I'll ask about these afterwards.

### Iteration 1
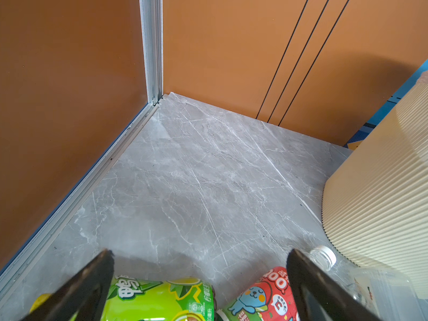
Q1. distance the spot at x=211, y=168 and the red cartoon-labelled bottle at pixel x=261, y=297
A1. 9.6 inches

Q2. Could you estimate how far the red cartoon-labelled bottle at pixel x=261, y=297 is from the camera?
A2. 9.2 inches

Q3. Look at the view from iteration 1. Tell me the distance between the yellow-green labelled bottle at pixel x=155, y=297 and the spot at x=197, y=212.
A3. 6.1 inches

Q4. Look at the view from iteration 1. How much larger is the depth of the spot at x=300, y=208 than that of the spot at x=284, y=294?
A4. 6.4 inches


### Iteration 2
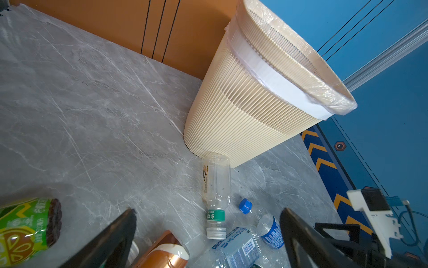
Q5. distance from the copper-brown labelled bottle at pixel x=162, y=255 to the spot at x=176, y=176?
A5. 6.0 inches

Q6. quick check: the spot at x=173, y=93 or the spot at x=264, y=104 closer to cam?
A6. the spot at x=264, y=104

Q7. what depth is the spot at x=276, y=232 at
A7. 13.5 inches


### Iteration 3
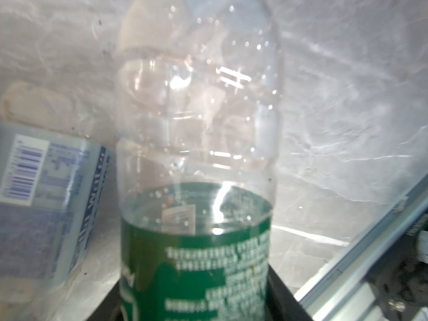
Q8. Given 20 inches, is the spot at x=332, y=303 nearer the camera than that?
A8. yes

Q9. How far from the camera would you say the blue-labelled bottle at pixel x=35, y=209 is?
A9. 3.5 inches

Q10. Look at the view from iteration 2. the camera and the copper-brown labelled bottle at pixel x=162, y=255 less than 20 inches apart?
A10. yes

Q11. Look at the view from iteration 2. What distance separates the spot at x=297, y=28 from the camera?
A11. 20.1 inches

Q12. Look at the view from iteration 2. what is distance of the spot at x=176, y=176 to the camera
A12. 13.9 inches

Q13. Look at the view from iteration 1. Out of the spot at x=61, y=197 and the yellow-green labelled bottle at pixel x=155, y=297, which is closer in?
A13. the yellow-green labelled bottle at pixel x=155, y=297

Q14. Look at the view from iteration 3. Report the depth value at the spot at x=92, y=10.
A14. 6.1 inches

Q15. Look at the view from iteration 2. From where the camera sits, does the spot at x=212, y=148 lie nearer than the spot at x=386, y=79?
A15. yes

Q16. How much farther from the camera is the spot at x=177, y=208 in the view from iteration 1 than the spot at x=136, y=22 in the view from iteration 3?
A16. 6.9 inches

